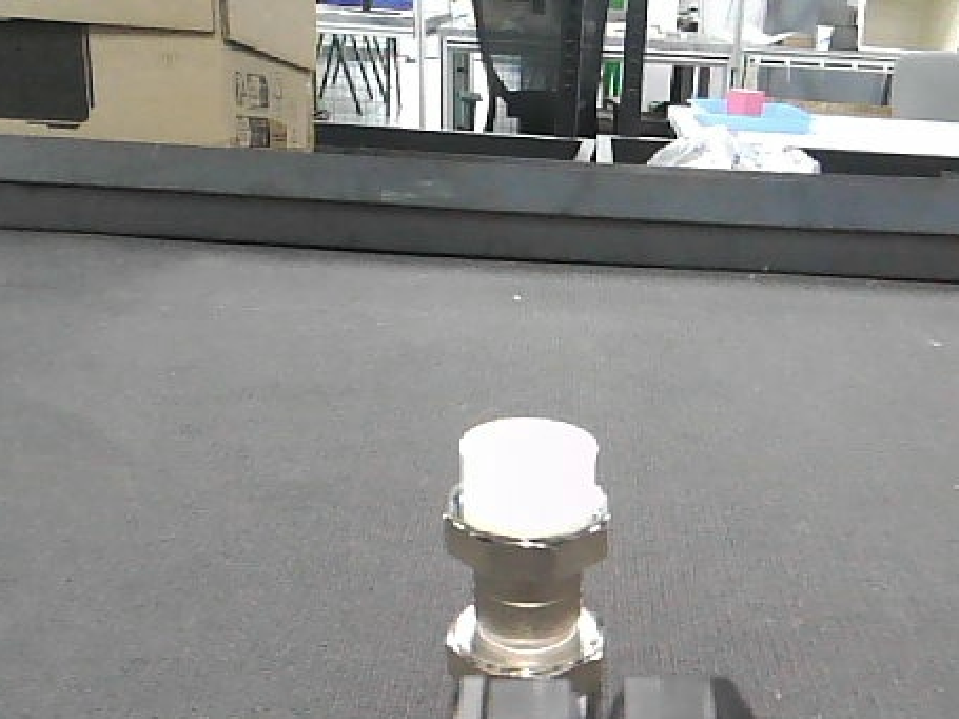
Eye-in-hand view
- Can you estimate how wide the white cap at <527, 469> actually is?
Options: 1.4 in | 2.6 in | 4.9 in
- 1.4 in
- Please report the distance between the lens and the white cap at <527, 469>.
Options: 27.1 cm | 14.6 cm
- 27.1 cm
